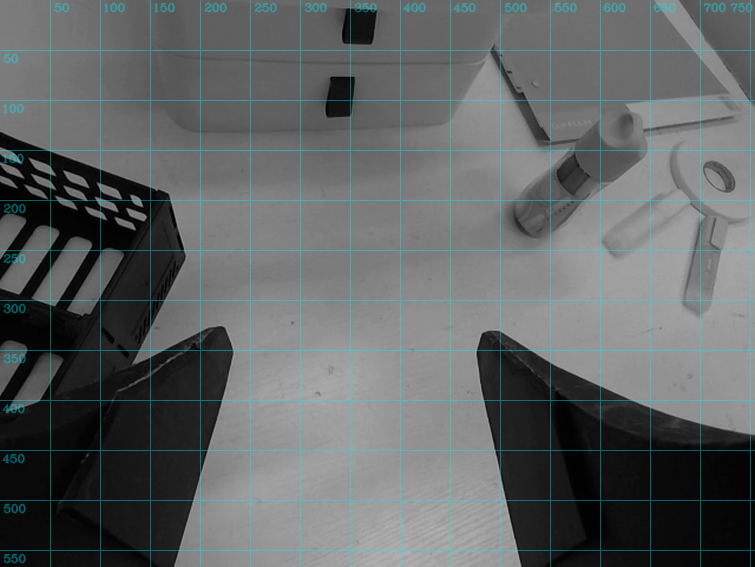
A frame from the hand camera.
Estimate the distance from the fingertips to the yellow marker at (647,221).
16.8 inches
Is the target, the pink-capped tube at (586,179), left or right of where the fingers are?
right
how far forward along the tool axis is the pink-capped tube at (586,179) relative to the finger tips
8.3 inches
